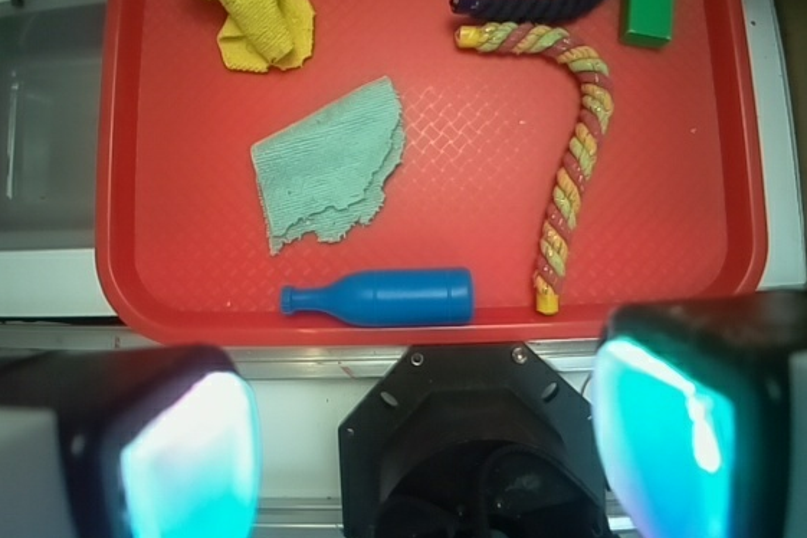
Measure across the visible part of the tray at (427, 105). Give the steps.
Actual span ~ 41.4 cm
Edge pixels: (101, 115), (753, 97)
Apparent span = sqrt((753 - 101)**2 + (115 - 97)**2) = 652 px
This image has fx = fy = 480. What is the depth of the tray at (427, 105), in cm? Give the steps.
Distance from the camera = focal length * actual span / apparent span = 480 * 41.4 / 652 = 30.5 cm
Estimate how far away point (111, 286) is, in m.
0.27
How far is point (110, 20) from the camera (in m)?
0.29
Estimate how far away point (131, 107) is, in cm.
29.0
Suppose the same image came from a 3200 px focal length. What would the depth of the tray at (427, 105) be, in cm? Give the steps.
Distance from the camera = focal length * actual span / apparent span = 3200 * 41.4 / 652 = 203.2 cm
